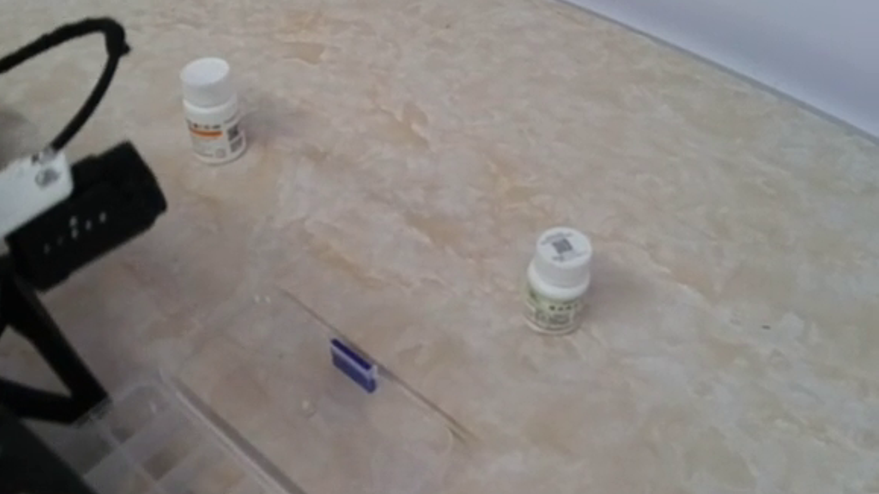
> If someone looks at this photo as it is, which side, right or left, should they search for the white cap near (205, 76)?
Left
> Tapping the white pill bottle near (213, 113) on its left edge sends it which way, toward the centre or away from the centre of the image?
Toward the centre
